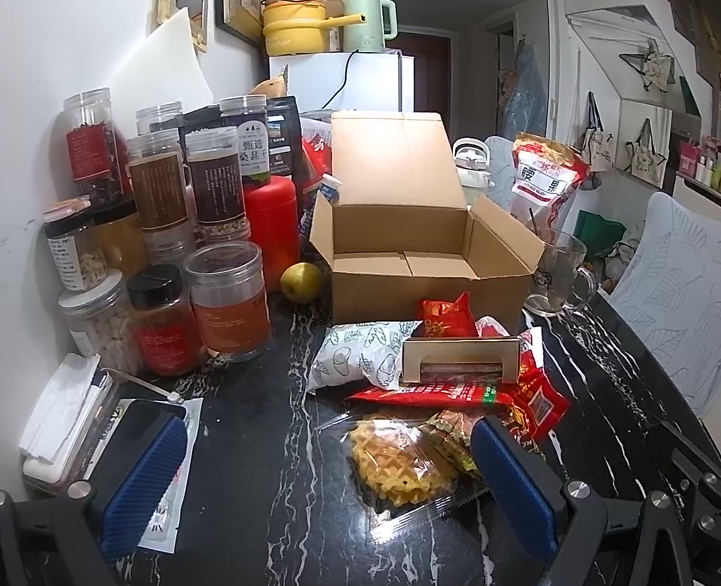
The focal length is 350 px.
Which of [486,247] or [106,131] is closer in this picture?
[106,131]

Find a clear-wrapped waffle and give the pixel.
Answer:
[403, 466]

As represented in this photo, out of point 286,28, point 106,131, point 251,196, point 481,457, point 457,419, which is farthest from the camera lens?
point 286,28

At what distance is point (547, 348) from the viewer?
0.389m

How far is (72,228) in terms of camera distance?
0.239 m

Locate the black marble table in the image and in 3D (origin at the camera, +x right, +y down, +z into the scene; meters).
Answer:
[260,497], at (-0.074, 0.156, 0.221)

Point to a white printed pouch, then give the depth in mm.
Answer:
(361, 354), 299 mm

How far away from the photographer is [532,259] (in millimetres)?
378

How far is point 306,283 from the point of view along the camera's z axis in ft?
1.404

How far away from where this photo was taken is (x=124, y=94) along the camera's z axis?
1.070ft

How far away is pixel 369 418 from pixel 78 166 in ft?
1.286

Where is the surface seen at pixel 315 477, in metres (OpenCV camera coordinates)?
(-0.033, 0.145, 0.242)

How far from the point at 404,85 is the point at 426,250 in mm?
817

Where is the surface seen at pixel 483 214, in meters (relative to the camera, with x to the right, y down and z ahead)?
(0.196, -0.125, 0.510)

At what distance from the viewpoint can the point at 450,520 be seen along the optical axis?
210 mm

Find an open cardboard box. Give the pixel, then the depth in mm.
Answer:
(431, 251), 598 mm

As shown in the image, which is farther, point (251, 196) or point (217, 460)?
point (251, 196)

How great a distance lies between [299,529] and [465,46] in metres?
4.155

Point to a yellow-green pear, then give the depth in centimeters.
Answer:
(300, 283), 42.5 centimeters

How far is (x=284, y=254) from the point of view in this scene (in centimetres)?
45.5

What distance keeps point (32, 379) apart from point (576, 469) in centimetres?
52.5

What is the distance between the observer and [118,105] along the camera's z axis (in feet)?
1.042

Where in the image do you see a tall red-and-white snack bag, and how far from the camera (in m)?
(546, 178), 0.530 m
